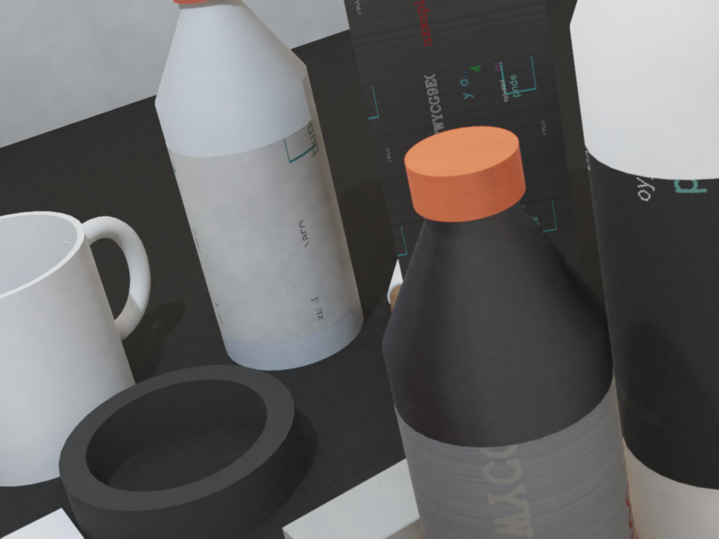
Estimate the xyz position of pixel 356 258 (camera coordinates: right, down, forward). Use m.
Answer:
(-0.002, -0.006, 0.700)

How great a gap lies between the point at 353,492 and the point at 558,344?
0.554 feet

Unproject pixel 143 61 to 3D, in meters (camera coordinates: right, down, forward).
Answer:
(-0.159, -0.153, 0.982)

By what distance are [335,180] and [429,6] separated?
0.32 m

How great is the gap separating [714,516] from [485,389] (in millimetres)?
127

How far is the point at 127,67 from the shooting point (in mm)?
978

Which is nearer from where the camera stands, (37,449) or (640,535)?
(640,535)

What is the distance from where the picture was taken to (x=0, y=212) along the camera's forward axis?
85.4 cm

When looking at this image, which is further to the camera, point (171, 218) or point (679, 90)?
point (171, 218)

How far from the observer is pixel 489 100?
1.632 feet

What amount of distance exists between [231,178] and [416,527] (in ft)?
0.59

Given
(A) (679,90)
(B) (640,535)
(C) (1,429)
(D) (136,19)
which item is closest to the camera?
(A) (679,90)

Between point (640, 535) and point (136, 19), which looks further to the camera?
point (136, 19)

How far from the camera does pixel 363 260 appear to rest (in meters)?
0.70

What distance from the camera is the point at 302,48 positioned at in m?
1.02

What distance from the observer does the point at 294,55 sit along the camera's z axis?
0.58m

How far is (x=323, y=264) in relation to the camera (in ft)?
1.98

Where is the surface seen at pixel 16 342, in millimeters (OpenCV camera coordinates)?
(-140, 30, 546)

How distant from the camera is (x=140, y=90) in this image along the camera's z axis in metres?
0.99

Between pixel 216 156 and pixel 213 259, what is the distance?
5.5cm

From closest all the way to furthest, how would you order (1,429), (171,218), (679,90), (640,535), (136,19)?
(679,90), (640,535), (1,429), (171,218), (136,19)

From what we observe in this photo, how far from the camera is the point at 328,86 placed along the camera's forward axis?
0.94m

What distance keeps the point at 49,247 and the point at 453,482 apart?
306mm
